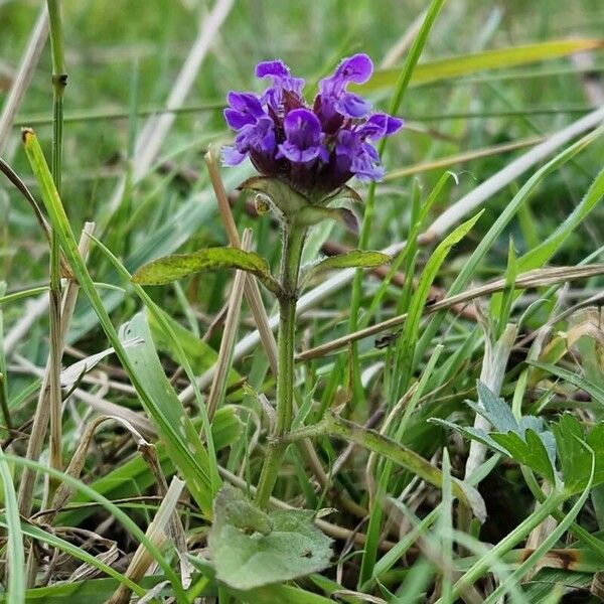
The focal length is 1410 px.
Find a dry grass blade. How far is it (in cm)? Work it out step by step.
Position in the image: (44, 388)
Opposite edges: (22, 514), (89, 222)
Size in pixels = √((89 − 22)² + (514 − 222)²) = 300 px
True size ≈ 4.8 cm
Distance from the camera = focal length × true size ÷ size in pixels = 1410 × 4.8 ÷ 300 = 22.6 cm
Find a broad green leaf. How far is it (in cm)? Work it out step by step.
Position in the image: (141, 353)
Opposite edges: (23, 133), (210, 513)
Size in pixels = √((210 − 23)² + (513 − 133)²) = 424 px
True size ≈ 6.6 cm
Distance from the camera = focal length × true size ÷ size in pixels = 1410 × 6.6 ÷ 424 = 21.9 cm
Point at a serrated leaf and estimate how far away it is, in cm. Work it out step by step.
Position in the image: (199, 265)
Opposite edges: (133, 275), (264, 259)
Size in pixels = √((264 − 133)² + (275 − 259)²) = 132 px
True size ≈ 1.9 cm
Distance from the camera = focal length × true size ÷ size in pixels = 1410 × 1.9 ÷ 132 = 20.3 cm
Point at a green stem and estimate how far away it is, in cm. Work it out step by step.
Position in the image: (284, 361)
Opposite edges: (264, 506), (294, 227)
Size in pixels = √((294 − 264)² + (506 − 227)²) = 281 px
True size ≈ 4.2 cm
Distance from the camera = focal length × true size ÷ size in pixels = 1410 × 4.2 ÷ 281 = 21.1 cm
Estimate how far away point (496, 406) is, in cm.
21.7
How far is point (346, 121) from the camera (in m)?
0.21
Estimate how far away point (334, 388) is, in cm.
25.6
